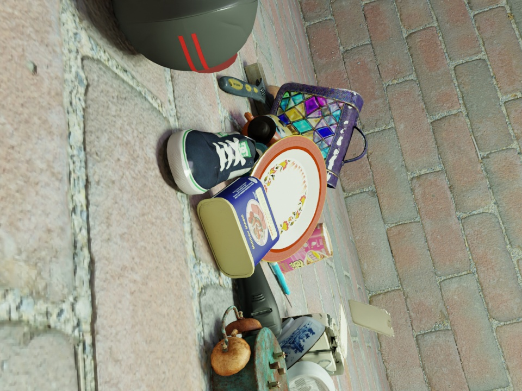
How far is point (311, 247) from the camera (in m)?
0.951
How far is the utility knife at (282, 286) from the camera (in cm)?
96.8
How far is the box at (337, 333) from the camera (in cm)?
87.5
